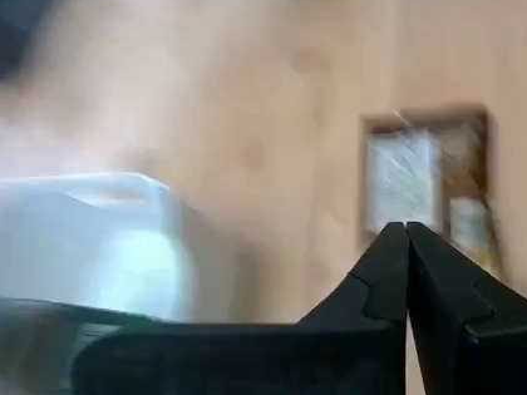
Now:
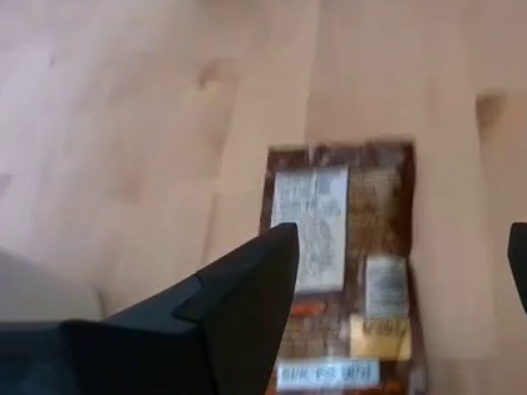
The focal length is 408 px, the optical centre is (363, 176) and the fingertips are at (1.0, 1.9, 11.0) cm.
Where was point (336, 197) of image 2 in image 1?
[421, 154]
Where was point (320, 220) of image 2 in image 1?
[410, 172]
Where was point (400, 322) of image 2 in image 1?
[482, 250]
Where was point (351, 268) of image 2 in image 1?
[438, 209]
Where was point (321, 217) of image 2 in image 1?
[411, 170]
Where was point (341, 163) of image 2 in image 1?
[422, 125]
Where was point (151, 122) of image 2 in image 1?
[260, 103]
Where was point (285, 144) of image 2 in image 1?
[374, 113]
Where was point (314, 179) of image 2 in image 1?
[400, 140]
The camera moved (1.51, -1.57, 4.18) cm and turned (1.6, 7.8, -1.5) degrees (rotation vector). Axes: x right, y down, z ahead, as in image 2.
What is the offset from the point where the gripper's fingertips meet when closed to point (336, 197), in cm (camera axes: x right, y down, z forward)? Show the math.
Match in image 1: (421, 154)
Lens distortion: small
Corrected for the turn = (421, 154) rotated by (-1.6, -7.8, 1.5) degrees = (365, 166)
Disparity in y = 166 - 197 = -31 px
Pixels from centre = 166 - 176 = -10 px
Depth = (focal length × move down - pixels from centre × move ahead) / disparity = (408 × (-1.57) - (-10) × 4.18) / (-31) = (-640.56 - (-41.8)) / (-31) = -598.76 / (-31) = 19.3 cm
Right of the camera = (x - centre x) × depth / focal length = (336 - 363) × 19.3 / 408 = -1.3 cm
Down from the camera = (y - centre y) × depth / focal length = (197 - 176) × 19.3 / 408 = 1.0 cm
From the fingertips = (right, down, depth) - fingertips = (-1.3, 1.0, 19.3) - (1.0, 1.9, 11.0) = (-2.3, -0.9, 8.3) cm
Is that point where the fingertips would close? no
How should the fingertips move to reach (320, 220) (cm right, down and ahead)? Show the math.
Match in image 1: (410, 172)
Lens distortion: small
Corrected for the turn = (410, 172) rotated by (-1.6, -7.8, 1.5) degrees = (354, 184)
Disparity in y = 184 - 220 = -36 px
Pixels from centre = 184 - 176 = 8 px
Depth = (focal length × move down - pixels from centre × move ahead) / disparity = (408 × (-1.57) - 8 × 4.18) / (-36) = (-640.56 - 33.44) / (-36) = -674 / (-36) = 18.7 cm
Right of the camera = (x - centre x) × depth / focal length = (320 - 363) × 18.7 / 408 = -2.0 cm
Down from the camera = (y - centre y) × depth / focal length = (220 - 176) × 18.7 / 408 = 2.0 cm
From the fingertips = (right, down, depth) - fingertips = (-2.0, 2.0, 18.7) - (1.0, 1.9, 11.0) = (-3.0, 0.1, 7.7) cm
Is that point where the fingertips would close? no
